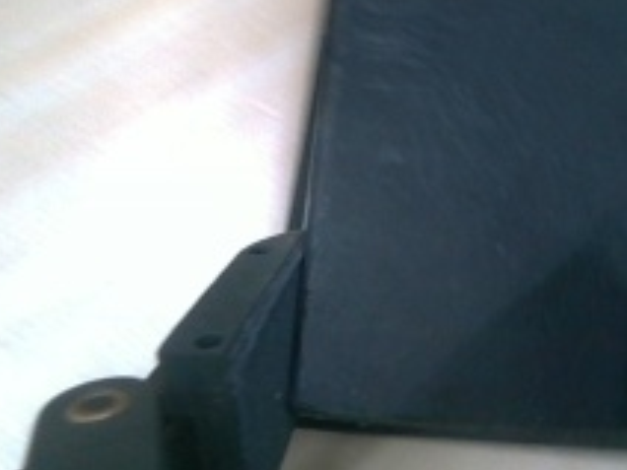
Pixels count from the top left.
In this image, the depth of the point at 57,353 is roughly 0.122 m.
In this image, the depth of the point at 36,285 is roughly 0.126 m.
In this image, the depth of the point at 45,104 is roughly 0.138 m.
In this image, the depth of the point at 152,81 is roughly 0.145 m.
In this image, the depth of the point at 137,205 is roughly 0.134 m.
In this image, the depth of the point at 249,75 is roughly 0.151 m.
